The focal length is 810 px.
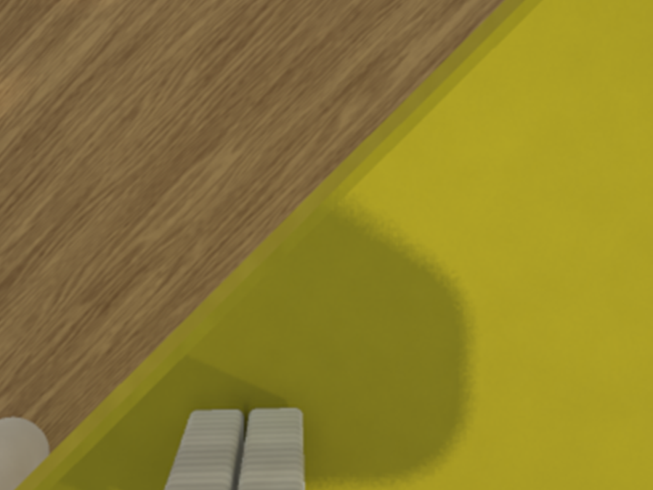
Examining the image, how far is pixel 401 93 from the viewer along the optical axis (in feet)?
3.250

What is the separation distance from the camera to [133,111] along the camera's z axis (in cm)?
97.6

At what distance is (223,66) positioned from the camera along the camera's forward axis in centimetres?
97.3

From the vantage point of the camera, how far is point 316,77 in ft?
3.220

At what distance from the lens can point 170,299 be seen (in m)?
1.018

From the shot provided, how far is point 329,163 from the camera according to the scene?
100.0 centimetres
